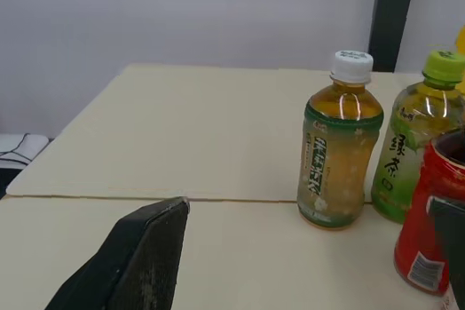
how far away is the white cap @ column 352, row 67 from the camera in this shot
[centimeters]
24.5 centimeters

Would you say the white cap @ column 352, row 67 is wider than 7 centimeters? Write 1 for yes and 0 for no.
0

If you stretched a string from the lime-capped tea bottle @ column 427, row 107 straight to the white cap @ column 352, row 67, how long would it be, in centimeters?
7.2 centimeters

